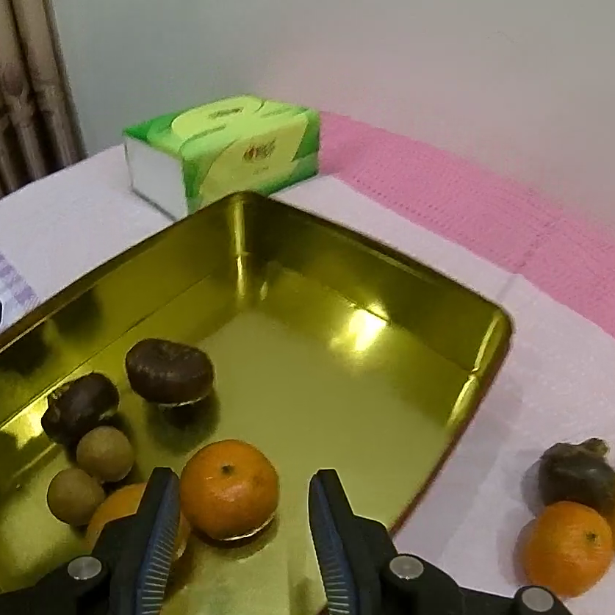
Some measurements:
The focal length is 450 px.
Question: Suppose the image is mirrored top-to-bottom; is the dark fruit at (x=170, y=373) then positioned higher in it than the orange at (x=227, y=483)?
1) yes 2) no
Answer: 2

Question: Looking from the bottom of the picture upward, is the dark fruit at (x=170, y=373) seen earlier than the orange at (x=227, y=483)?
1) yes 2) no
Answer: 2

